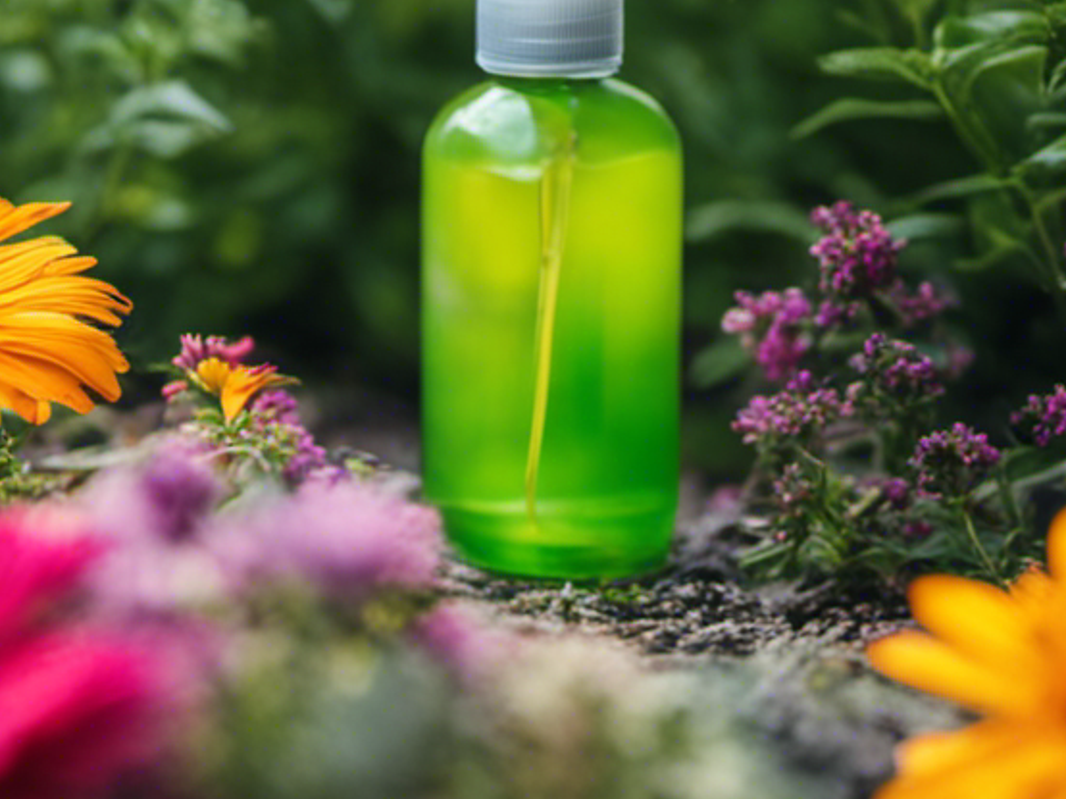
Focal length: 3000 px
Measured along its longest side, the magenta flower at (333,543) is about 3.3 cm.
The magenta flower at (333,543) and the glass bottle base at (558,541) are 14.4 cm apart.
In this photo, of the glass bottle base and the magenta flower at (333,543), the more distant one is the glass bottle base.
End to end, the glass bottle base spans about 4.2 cm.
